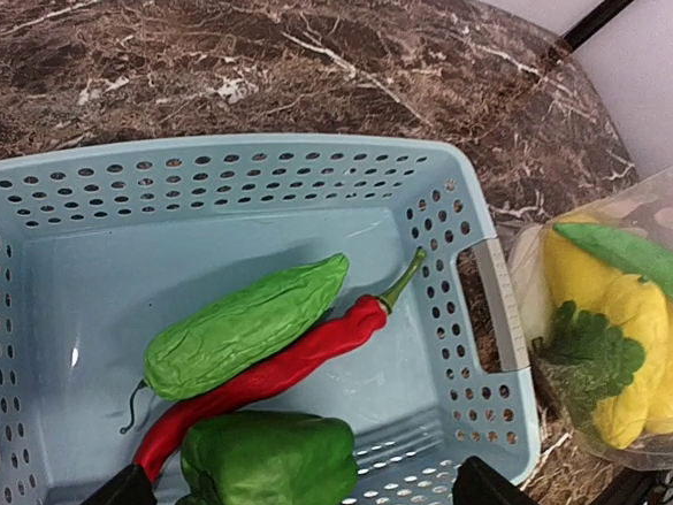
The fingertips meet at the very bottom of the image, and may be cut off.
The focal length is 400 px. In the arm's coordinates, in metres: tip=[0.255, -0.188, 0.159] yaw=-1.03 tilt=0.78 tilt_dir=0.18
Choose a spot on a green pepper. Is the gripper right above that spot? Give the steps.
Green pepper: pixel (266, 474)
Spot straight below the gripper: (248, 450)
Gap right in the image ~ 0.007 m
Gap up in the image ~ -0.011 m
Image right, in the arm's axes = (cos(yaw), sin(yaw)) = (cos(-1.03), sin(-1.03)) = (0.515, -0.857)
Image up, in the arm's axes = (-sin(yaw), cos(yaw)) = (0.857, 0.515)
Move = gap right * image right + gap up * image up = 0.007 * (0.515, -0.857) + (-0.011) * (0.857, 0.515) = (-0.006, -0.012) m
Target = tip + move = (0.255, -0.188) + (-0.006, -0.012) = (0.249, -0.200) m
Distance to move = sqrt((-0.006)**2 + (-0.012)**2) = 0.013 m
Lined up (within 0.02 m)? 0.013 < 0.02, so yes
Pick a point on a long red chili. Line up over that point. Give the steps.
Long red chili: pixel (337, 336)
Spot straight below the gripper: (248, 450)
Gap right in the image ~ 0.064 m
Gap up in the image ~ 0.061 m
Image right, in the arm's axes = (cos(yaw), sin(yaw)) = (cos(-1.03), sin(-1.03)) = (0.515, -0.857)
Image up, in the arm's axes = (-sin(yaw), cos(yaw)) = (0.857, 0.515)
Move = gap right * image right + gap up * image up = 0.064 * (0.515, -0.857) + 0.061 * (0.857, 0.515) = (0.085, -0.023) m
Target = tip + move = (0.255, -0.188) + (0.085, -0.023) = (0.340, -0.211) m
Distance to move = sqrt(0.085**2 + (-0.023)**2) = 0.088 m
Lined up already (within 0.02 m)? 0.088 >= 0.02, so no
